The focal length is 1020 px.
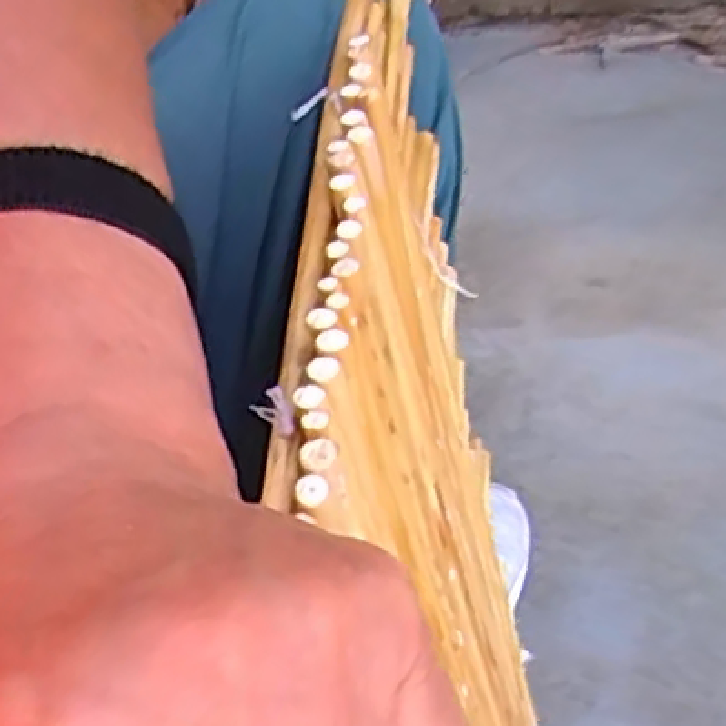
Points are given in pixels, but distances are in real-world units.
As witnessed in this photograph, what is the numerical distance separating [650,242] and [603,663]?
0.434 metres

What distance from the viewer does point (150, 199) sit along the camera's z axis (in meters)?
0.243

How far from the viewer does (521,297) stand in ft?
3.062

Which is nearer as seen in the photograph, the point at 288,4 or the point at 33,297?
the point at 33,297

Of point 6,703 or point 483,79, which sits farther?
point 483,79

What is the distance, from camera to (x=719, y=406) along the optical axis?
2.750 ft

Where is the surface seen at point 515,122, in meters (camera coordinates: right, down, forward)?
(0.165, -0.262, 1.154)

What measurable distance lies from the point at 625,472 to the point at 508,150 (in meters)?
0.445

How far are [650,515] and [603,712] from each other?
0.160 m

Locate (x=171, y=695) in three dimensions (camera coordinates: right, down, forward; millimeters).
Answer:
(-23, 40, 119)

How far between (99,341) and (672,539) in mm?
650

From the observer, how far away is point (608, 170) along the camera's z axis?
1110 mm

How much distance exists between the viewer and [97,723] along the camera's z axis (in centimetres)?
11.4

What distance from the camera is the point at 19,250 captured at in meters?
0.207

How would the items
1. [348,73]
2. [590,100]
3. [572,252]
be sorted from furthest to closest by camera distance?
[590,100]
[572,252]
[348,73]

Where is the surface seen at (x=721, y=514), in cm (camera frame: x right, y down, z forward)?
(26.2, 11.2, 77.8)

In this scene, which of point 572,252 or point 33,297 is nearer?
point 33,297

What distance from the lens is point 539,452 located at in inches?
32.88

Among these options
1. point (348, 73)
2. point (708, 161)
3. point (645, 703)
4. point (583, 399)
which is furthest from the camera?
point (708, 161)

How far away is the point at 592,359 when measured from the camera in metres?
0.890

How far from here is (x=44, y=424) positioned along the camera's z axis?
0.176m

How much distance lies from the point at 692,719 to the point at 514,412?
0.275m

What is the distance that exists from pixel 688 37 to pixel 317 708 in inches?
48.47
